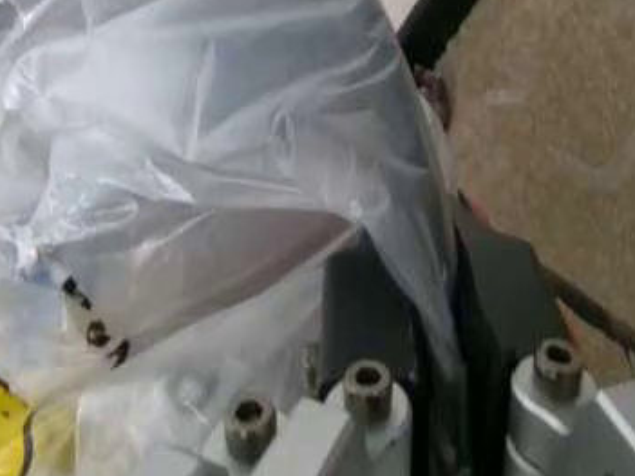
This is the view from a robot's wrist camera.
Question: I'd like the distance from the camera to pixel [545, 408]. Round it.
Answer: 8 cm or so.

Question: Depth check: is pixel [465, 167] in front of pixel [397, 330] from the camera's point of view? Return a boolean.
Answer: false

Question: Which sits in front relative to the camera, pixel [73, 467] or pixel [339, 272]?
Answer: That would be pixel [339, 272].

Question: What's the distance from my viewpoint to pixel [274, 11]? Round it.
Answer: Close to 13 cm.

